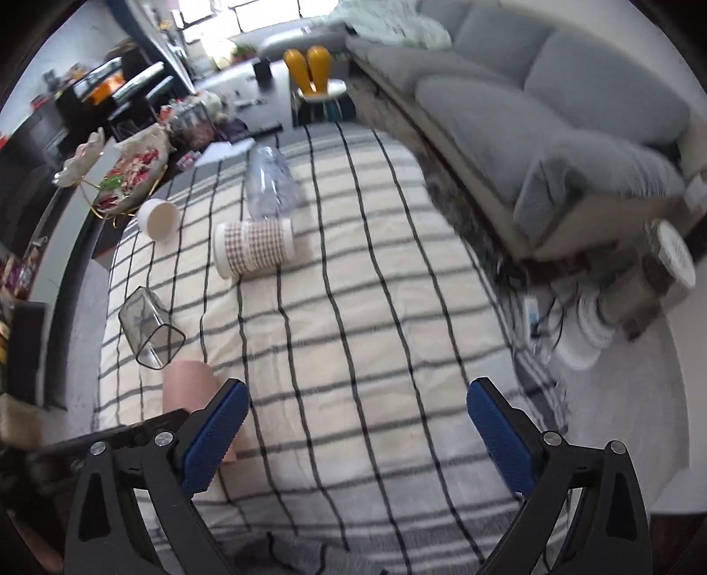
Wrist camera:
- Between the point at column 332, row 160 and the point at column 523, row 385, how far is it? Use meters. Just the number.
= 0.426
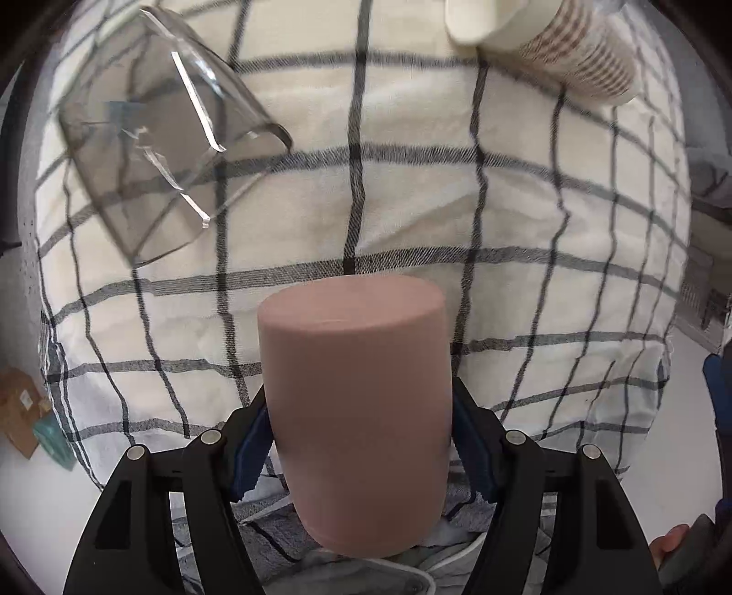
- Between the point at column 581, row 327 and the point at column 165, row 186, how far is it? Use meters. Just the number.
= 0.260
